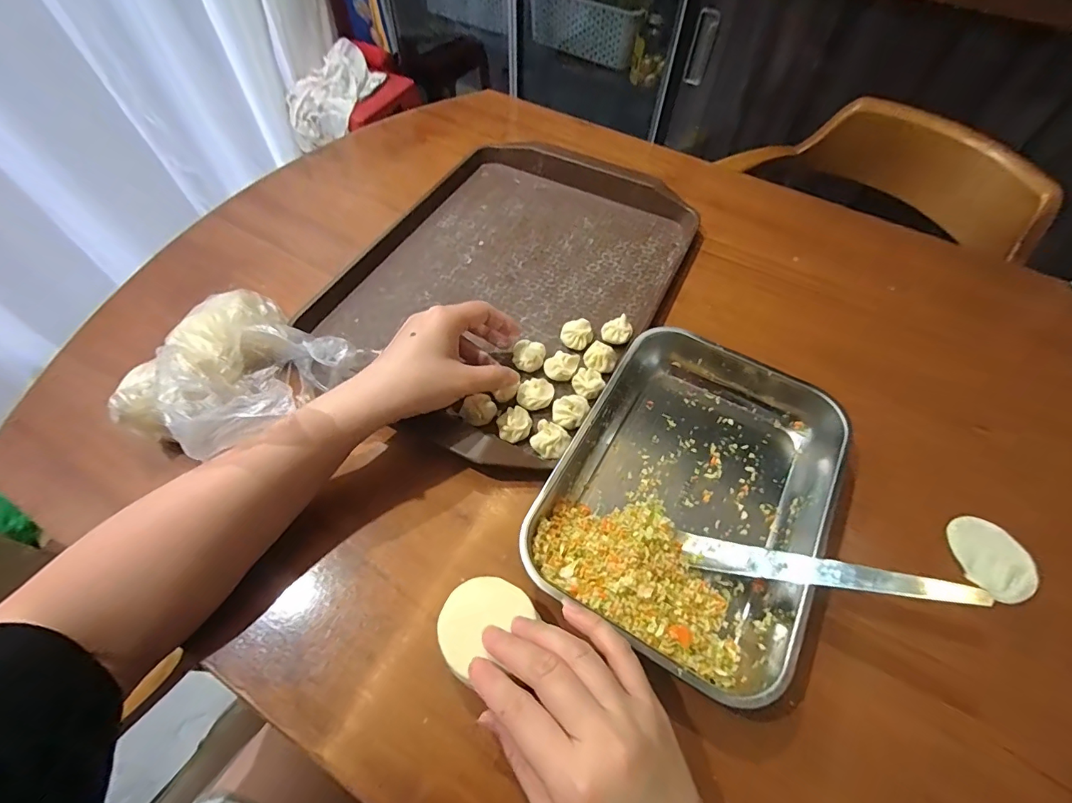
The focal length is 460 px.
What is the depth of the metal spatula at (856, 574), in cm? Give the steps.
Opposite edges: (681, 548), (991, 605)
Physical span ≈ 20.8 cm
Span in pixels = √((991 - 681)² + (605 - 548)²) = 315 px
Distance from the camera = focal length · physical span / span in pixels = 460 · 20.8 / 315 = 30.4 cm
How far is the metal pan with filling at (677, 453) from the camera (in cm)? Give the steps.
Opposite edges: (802, 380), (641, 653)
Physical span ≈ 24.7 cm
Span in pixels = √((802 - 641)² + (653 - 380)²) = 317 px
Distance from the camera = focal length · physical span / span in pixels = 460 · 24.7 / 317 = 35.8 cm
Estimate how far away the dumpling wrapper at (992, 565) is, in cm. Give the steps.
Opposite edges: (949, 521), (1033, 595)
Physical span ≈ 8.5 cm
Span in pixels = √((1033 - 949)² + (595 - 521)²) = 112 px
Distance from the camera = focal length · physical span / span in pixels = 460 · 8.5 / 112 = 34.9 cm
